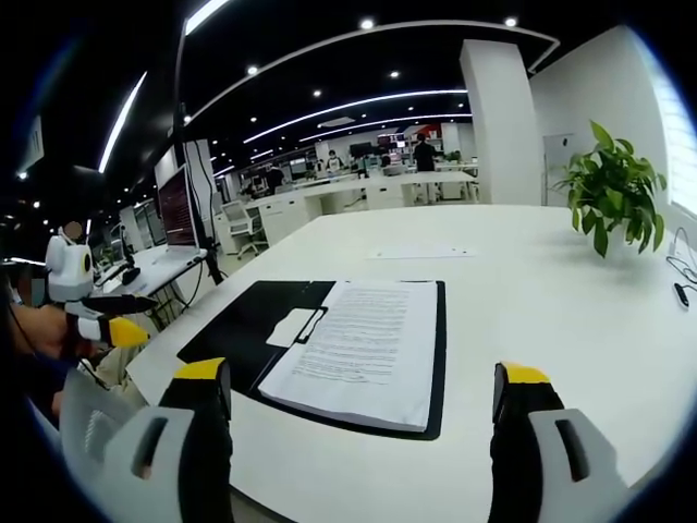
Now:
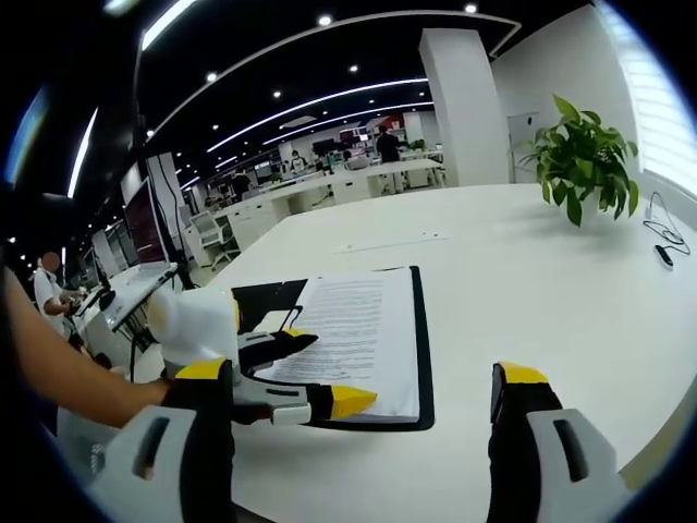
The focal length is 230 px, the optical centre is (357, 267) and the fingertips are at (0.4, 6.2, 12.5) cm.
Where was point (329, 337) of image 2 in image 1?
[351, 341]
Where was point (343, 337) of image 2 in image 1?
[365, 342]
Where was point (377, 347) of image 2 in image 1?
[397, 356]
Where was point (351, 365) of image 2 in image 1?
[369, 370]
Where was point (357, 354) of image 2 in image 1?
[377, 361]
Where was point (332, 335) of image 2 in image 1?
[354, 339]
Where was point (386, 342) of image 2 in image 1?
[405, 352]
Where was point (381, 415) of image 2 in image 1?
[392, 422]
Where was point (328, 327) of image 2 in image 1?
[351, 331]
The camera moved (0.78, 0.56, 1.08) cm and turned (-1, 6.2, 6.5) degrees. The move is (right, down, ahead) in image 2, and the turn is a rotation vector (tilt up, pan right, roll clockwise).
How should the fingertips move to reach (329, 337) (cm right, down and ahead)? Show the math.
Same point in image 1: (351, 341)
Lens distortion: small
Corrected for the turn = (351, 341) rotated by (1, -6.2, -6.5) degrees = (334, 339)
Parallax in x = 334 - 329 = 5 px, too small to triangulate
Estimated depth ≈ 31.3 cm
Right of the camera ≈ -4.0 cm
Down from the camera ≈ 9.9 cm
From the fingertips = (right, down, depth) - fingertips = (-4.0, 9.9, 31.3) - (0.4, 6.2, 12.5) = (-4.4, 3.7, 18.8) cm
Between the fingers? no
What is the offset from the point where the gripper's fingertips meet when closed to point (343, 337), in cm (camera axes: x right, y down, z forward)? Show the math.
Same point in image 1: (365, 342)
Lens distortion: small
Corrected for the turn = (365, 342) rotated by (1, -6.2, -6.5) degrees = (348, 338)
Parallax in x = 348 - 343 = 5 px, too small to triangulate
Estimated depth ≈ 30.8 cm
Right of the camera ≈ -1.9 cm
Down from the camera ≈ 9.7 cm
From the fingertips = (right, down, depth) - fingertips = (-1.9, 9.7, 30.8) - (0.4, 6.2, 12.5) = (-2.3, 3.5, 18.3) cm
Between the fingers? no
